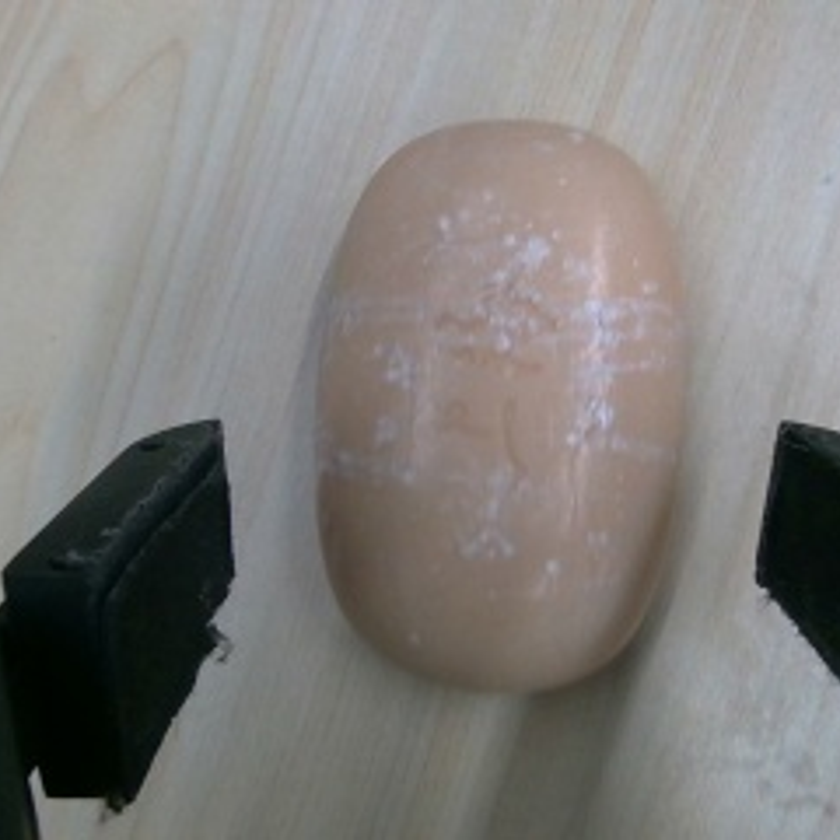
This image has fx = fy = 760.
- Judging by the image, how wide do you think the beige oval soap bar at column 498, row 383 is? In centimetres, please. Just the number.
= 5.5
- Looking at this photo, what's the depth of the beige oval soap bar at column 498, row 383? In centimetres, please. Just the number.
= 11.2
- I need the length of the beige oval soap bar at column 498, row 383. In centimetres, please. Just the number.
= 8.9
